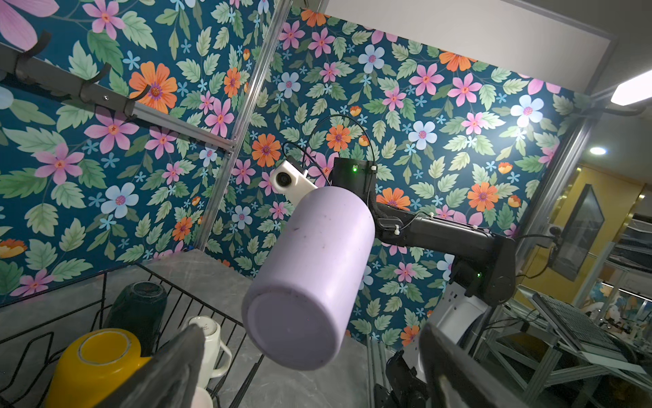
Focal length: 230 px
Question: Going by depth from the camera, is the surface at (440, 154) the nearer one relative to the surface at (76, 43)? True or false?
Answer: false

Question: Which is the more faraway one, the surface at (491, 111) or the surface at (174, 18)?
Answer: the surface at (491, 111)

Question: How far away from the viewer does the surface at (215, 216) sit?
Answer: about 36.9 inches

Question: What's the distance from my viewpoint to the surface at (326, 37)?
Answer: about 32.6 inches

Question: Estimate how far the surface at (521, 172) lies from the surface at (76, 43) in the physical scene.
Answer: about 44.0 inches

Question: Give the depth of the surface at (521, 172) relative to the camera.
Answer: about 28.5 inches

